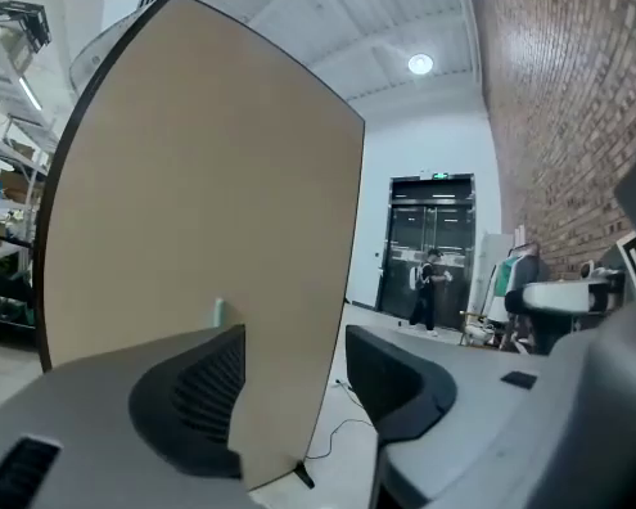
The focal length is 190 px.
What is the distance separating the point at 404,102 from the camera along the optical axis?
3502 mm

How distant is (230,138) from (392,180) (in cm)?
394.0

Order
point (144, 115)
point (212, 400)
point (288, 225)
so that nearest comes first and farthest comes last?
point (212, 400) → point (144, 115) → point (288, 225)

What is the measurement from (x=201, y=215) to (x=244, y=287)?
8.07 inches

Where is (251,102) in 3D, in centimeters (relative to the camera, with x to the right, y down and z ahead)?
(-17.2, -39.8, 39.7)

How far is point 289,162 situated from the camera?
513mm

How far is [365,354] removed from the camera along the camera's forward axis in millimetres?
80

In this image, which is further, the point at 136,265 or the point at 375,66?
the point at 375,66

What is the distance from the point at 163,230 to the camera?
0.320 m

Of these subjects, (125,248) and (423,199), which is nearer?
(125,248)

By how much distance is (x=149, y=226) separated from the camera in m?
0.299

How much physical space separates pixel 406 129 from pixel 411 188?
4.555ft

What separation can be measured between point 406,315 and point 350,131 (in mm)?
3583

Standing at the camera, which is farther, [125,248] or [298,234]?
[298,234]

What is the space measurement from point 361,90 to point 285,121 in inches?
208.20

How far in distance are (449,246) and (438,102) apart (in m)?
3.086

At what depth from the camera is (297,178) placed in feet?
1.774

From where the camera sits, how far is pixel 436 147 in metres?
3.199

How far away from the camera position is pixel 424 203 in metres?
3.372

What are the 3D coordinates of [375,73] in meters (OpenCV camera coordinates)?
(1.456, -4.135, 3.317)

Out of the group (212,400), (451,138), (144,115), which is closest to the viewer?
(212,400)

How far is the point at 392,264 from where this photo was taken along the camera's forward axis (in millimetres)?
3683

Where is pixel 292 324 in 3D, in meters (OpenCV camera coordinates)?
(-0.078, 0.221, 0.597)
